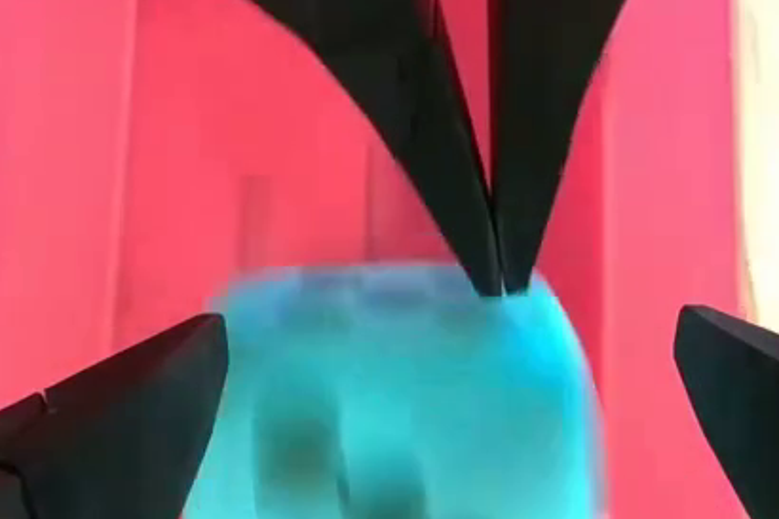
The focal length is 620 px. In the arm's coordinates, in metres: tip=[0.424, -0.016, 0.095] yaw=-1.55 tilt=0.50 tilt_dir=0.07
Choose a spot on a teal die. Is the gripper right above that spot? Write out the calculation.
Teal die: at (396, 428)
Spot straight below the gripper: (462, 343)
Offset right in the image ≈ -0.013 m
Offset up in the image ≈ -0.017 m
Image right, in the arm's axes = (cos(yaw), sin(yaw)) = (cos(-1.55), sin(-1.55)) = (0.021, -1.000)
Image up, in the arm's axes = (-sin(yaw), cos(yaw)) = (1.000, 0.021)
Move = offset right × image right + offset up × image up = -0.013 × (0.021, -1.000) + (-0.017) × (1.000, 0.021) = (-0.017, 0.013) m
Target = tip + move = (0.424, -0.016) + (-0.017, 0.013) = (0.407, -0.003) m
Length of the move = √((-0.017)² + 0.013²) = 0.021 m
Lined up (within 0.02 m)? 0.021 ≥ 0.02, so no
